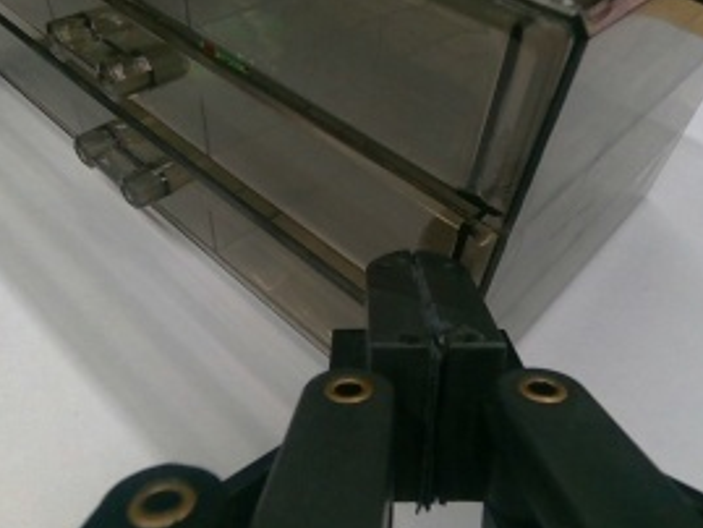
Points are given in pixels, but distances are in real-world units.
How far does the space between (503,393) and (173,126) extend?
0.377 ft

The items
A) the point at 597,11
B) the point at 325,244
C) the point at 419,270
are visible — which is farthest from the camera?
the point at 325,244

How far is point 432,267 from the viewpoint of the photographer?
3.40 inches

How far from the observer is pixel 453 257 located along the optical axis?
3.29 inches

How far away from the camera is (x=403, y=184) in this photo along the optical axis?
9.7 cm

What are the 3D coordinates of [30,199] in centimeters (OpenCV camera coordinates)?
(-10.4, -2.1, 18.5)

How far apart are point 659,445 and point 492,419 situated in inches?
3.81

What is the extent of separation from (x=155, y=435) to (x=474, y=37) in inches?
4.41

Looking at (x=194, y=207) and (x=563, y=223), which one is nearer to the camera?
(x=563, y=223)

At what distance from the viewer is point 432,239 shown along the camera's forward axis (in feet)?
0.279

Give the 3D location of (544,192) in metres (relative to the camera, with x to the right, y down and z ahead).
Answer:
(0.030, -0.011, 0.088)

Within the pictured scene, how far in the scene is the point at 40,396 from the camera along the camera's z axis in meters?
0.140

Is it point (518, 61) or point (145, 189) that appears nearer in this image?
point (518, 61)

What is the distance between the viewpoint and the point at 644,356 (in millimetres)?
157

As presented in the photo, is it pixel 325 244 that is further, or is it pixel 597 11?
pixel 325 244

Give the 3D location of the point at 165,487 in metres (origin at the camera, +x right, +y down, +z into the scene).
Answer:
(-0.019, 0.022, 0.057)

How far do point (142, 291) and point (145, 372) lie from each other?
1.07 inches

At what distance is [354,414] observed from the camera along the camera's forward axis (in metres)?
0.064

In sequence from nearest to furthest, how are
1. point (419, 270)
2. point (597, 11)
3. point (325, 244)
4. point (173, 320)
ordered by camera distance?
1. point (597, 11)
2. point (419, 270)
3. point (325, 244)
4. point (173, 320)

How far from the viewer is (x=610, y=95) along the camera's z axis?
0.280ft

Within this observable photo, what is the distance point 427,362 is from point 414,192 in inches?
1.37

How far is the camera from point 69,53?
0.150 metres

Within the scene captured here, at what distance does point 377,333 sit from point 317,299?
0.204ft
